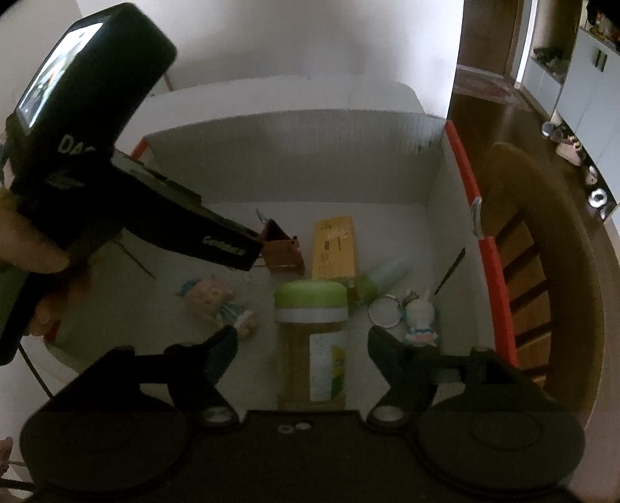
Please determine how far apart the surface at 254,114 and the surface at 288,213 are. Tell me briefly.
=> I get 9.6 cm.
What's the depth of the surface at 288,213 in this frame? Tell me briefly.
=> Estimated at 26.0 cm.
Tell me the distance from the viewpoint to the surface at 271,281. Tell me briefly.
=> Approximately 22.8 cm.
I need to know if the surface at 214,169 is closer than 18 cm to the camera.
=> No
What's the depth of the surface at 256,139 in this frame? Tell me briefly.
=> About 21.3 cm.
What's the spatial distance between the surface at 178,310 and the surface at 214,169? Tell me briefly.
=> approx 13.0 cm
I'm trying to figure out if the surface at 178,310 or the surface at 254,114 is closer to the camera. Which? Tell me briefly.
=> The surface at 254,114 is closer.
